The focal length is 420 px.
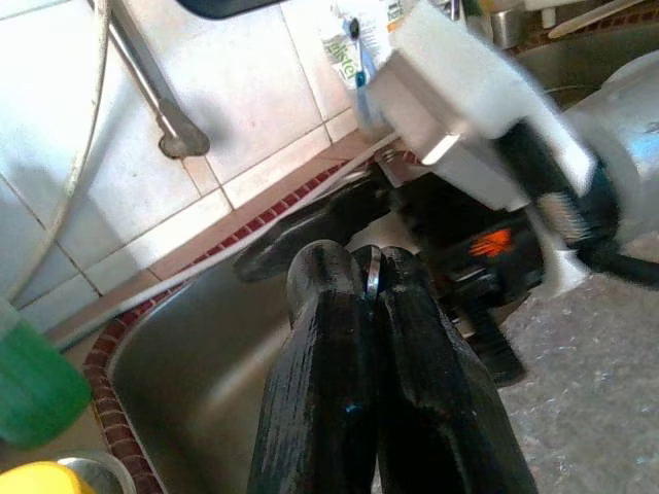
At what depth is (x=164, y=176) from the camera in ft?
1.644

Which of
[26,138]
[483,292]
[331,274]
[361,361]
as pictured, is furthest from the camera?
[26,138]

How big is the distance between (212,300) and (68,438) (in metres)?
0.195

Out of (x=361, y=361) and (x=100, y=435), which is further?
(x=100, y=435)

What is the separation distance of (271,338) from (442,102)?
17.95 inches

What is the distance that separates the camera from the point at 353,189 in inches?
7.04

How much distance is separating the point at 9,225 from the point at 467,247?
460mm

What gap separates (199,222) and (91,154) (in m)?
0.144

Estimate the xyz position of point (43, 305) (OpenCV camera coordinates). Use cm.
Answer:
(-31.1, 6.3, 44.3)

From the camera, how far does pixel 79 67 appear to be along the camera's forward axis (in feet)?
1.404

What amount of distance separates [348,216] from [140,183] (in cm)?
38.8

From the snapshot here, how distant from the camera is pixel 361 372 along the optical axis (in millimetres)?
61

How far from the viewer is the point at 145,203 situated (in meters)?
0.493

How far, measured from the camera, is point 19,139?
1.338 feet

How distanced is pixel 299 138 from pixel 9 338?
0.435 m

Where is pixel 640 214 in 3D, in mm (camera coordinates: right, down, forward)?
(98, -10, 132)

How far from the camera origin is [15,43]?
39.6 cm

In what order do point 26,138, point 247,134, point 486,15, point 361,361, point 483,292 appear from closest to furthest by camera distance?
point 361,361
point 483,292
point 26,138
point 247,134
point 486,15

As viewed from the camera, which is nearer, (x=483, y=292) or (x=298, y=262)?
(x=298, y=262)

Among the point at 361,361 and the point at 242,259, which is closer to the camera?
the point at 361,361

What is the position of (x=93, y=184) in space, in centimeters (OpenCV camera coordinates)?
(-26.4, -6.8, 45.3)

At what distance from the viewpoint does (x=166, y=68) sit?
480 millimetres

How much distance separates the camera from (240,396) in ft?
1.574
